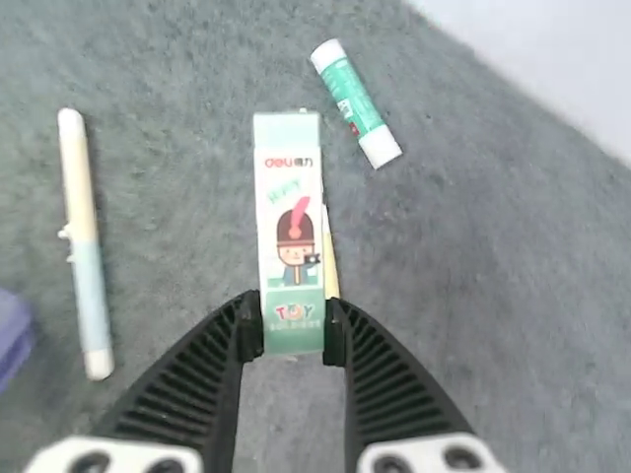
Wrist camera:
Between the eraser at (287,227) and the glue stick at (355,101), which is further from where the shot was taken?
glue stick
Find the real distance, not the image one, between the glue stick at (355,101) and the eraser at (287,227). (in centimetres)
17.9
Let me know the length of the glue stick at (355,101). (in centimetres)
8.5
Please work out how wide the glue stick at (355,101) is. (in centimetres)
2.1
